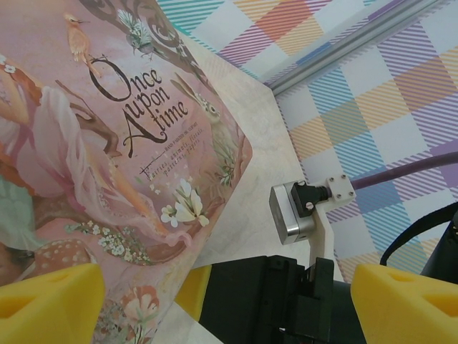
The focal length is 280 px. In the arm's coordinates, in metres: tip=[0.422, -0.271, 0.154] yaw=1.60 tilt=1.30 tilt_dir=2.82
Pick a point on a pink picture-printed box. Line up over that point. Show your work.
Pink picture-printed box: at (108, 143)
Where the gripper would land: (123, 307)
Error right in the picture ≈ -0.034 m
Error up in the picture ≈ 0.067 m
Picture right, in the arm's axes = (cos(yaw), sin(yaw)) = (cos(1.60), sin(1.60)) = (-0.029, 1.000)
Picture up, in the arm's axes = (-sin(yaw), cos(yaw)) = (-1.000, -0.029)
Move = error right * picture right + error up * picture up = -0.034 * (-0.029, 1.000) + 0.067 * (-1.000, -0.029) = (-0.066, -0.036) m
Goal = tip + move = (0.422, -0.271) + (-0.066, -0.036) = (0.356, -0.307) m
Distance to move = sqrt((-0.066)^2 + (-0.036)^2) = 0.075 m
Lined up already (within 0.02 m)? 0.075 >= 0.02, so no
